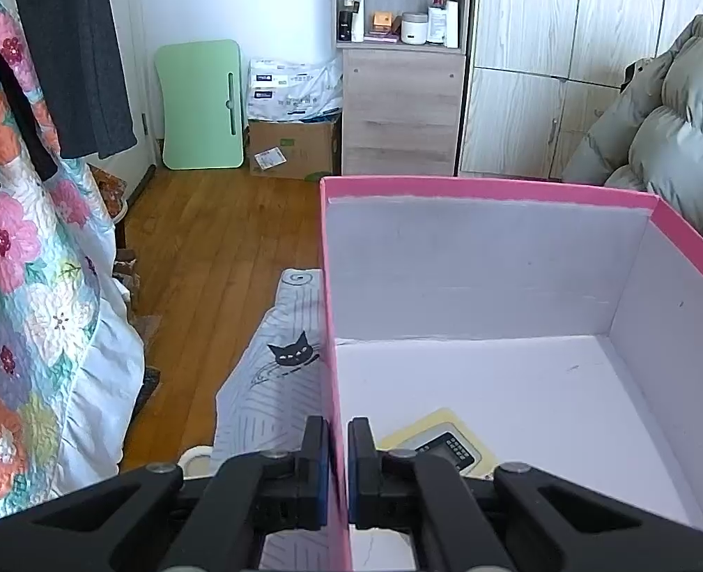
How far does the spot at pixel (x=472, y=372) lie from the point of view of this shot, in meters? 0.293 meters
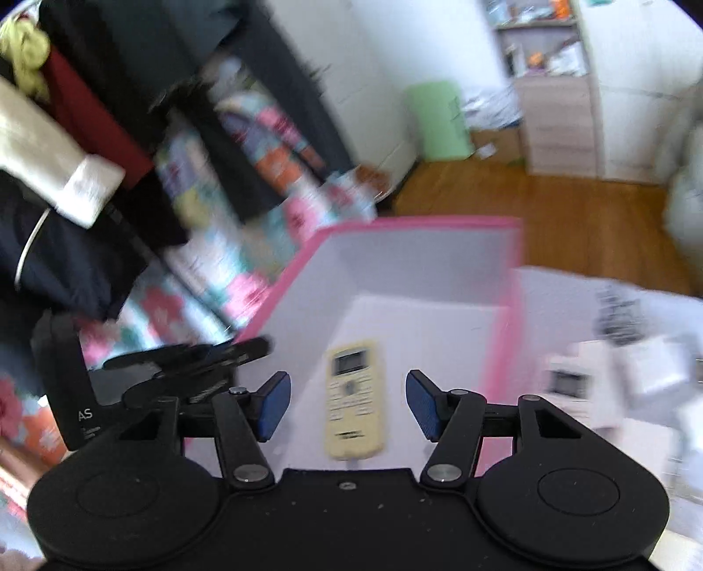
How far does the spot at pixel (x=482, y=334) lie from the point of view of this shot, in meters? 0.295 meters
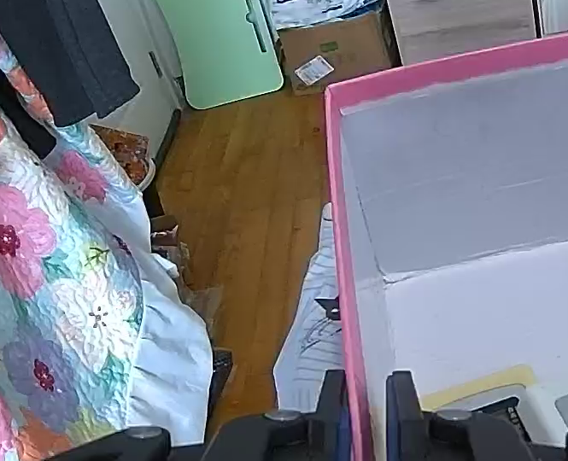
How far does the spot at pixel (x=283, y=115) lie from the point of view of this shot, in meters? 2.176 meters
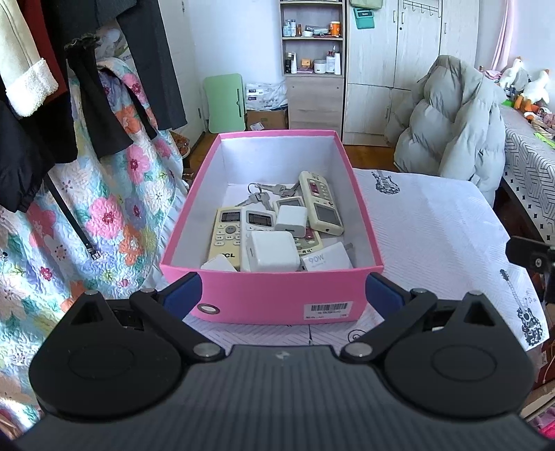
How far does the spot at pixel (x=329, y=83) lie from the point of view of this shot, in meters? 1.789 meters
